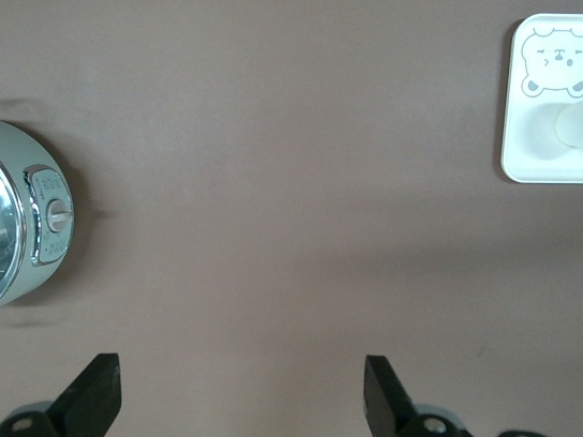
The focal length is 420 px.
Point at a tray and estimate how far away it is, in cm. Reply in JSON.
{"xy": [558, 56], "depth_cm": 55.6}
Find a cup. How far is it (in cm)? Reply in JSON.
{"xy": [582, 122], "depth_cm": 51.8}
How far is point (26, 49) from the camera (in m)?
0.552
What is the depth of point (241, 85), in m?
0.561
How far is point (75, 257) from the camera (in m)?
0.594
